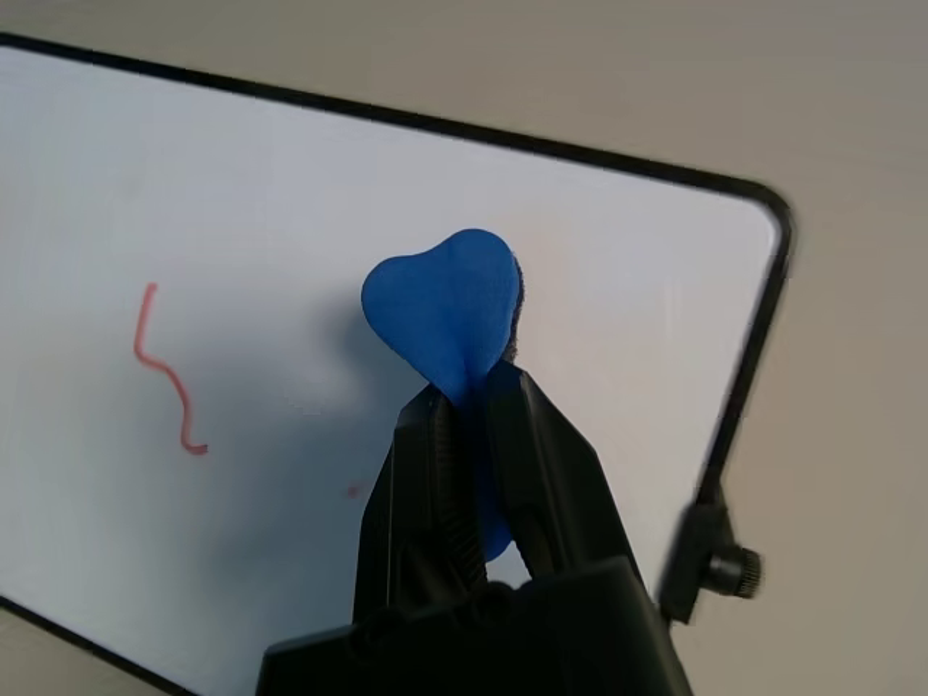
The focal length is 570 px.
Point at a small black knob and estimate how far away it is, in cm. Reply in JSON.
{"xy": [735, 572], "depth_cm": 16.6}
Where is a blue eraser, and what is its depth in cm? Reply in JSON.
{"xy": [442, 303], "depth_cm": 12.8}
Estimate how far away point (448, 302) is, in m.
0.128
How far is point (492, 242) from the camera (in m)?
0.130
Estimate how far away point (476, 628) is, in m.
0.066
